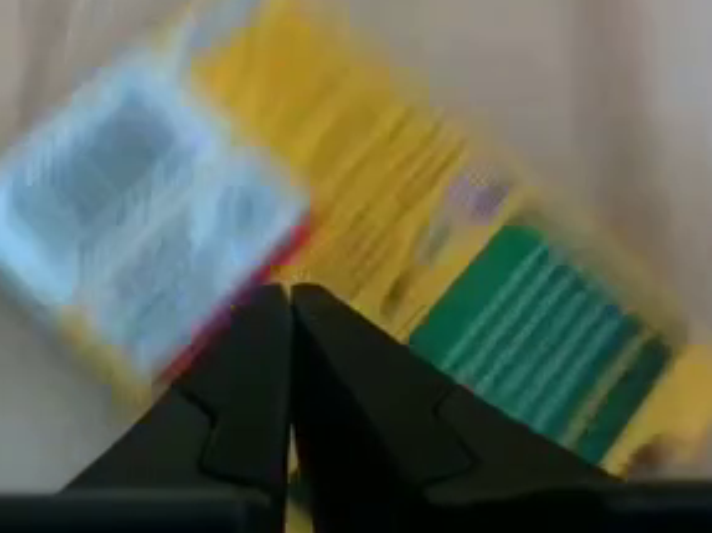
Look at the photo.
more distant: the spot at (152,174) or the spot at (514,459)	the spot at (152,174)
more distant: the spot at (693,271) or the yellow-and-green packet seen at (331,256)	the spot at (693,271)
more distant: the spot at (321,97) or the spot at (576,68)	the spot at (576,68)
